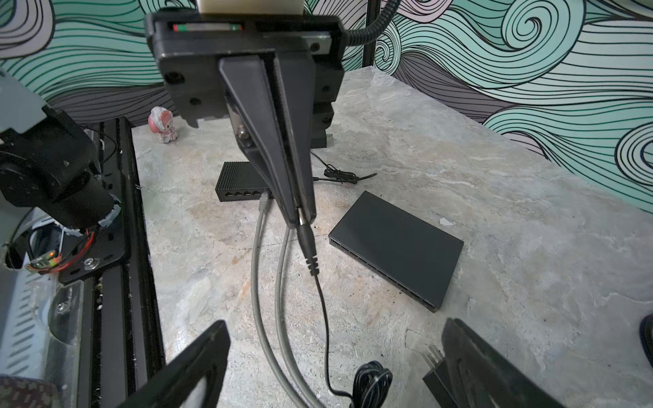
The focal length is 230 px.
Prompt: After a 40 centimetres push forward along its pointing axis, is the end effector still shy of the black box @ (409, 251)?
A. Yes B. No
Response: B

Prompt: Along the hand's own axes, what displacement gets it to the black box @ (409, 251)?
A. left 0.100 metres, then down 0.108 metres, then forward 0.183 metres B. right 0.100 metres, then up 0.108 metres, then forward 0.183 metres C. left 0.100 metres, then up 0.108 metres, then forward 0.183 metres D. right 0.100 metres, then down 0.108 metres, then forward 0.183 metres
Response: D

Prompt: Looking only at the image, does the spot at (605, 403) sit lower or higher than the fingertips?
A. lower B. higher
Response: A

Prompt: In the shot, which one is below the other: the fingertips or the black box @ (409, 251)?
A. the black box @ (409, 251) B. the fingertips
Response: B

